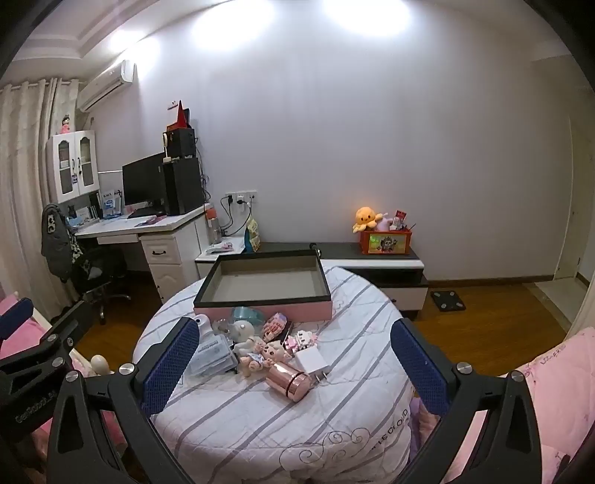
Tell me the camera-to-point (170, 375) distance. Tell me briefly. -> 0.07 m, roughly.
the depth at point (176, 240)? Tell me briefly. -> The camera is 1.24 m from point (176, 240).
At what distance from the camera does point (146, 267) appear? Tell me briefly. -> The camera is 2.05 m from point (146, 267).
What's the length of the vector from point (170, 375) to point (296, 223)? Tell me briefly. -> approx 1.60 m
